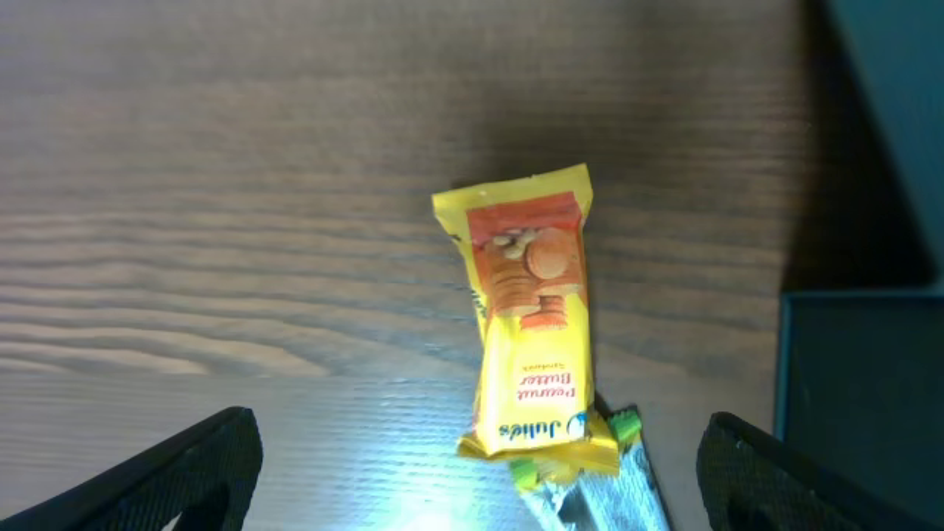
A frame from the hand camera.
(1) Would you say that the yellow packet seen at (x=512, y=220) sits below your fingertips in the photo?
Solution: No.
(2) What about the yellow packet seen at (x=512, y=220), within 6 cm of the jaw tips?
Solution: No.
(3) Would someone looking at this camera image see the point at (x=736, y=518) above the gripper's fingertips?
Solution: No.
